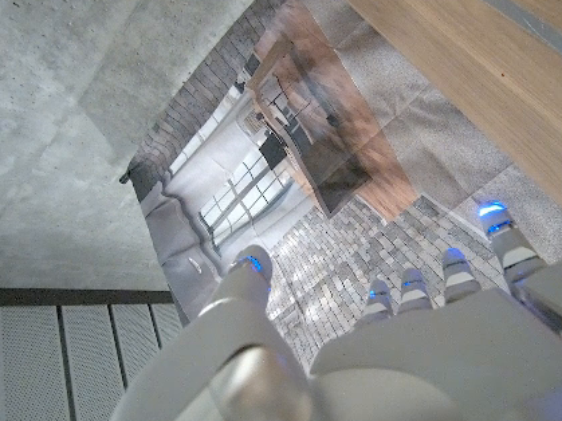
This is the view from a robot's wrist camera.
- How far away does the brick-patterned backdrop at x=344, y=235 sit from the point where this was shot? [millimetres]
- The camera is 610 mm from the brick-patterned backdrop at x=344, y=235.
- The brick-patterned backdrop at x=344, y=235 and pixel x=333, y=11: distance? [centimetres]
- About 49.9 cm apart.
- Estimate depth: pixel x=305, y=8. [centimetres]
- The depth is 78.8 cm.
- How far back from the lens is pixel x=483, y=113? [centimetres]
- Around 41.3 cm.
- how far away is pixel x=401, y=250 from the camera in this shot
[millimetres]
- Roughly 531 mm from the viewpoint.
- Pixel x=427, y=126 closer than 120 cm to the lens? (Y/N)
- Y
